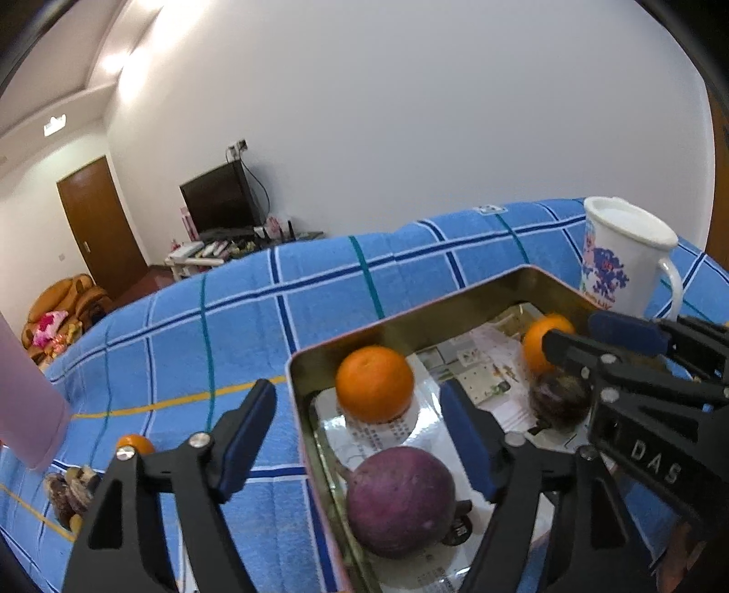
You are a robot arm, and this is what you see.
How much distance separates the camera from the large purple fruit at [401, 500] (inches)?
That's 3.2 in.
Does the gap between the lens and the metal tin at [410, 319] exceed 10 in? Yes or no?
No.
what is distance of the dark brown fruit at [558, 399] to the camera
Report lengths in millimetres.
The camera is 113 mm from the dark brown fruit at [558, 399].
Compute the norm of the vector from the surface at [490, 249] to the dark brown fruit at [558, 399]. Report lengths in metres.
About 0.159 m.
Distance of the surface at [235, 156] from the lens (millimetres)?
Looks like 1411 mm.
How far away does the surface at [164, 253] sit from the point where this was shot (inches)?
About 111.9 in.
